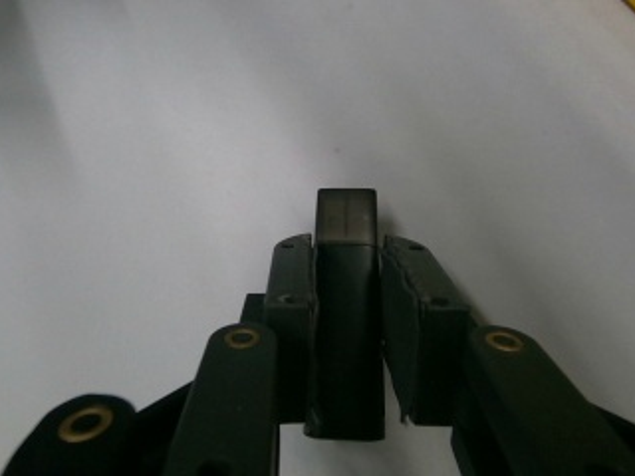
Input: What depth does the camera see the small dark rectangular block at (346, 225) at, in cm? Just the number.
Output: 9.4
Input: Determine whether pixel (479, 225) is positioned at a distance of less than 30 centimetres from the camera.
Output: yes
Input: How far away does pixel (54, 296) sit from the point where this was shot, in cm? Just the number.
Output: 12.6
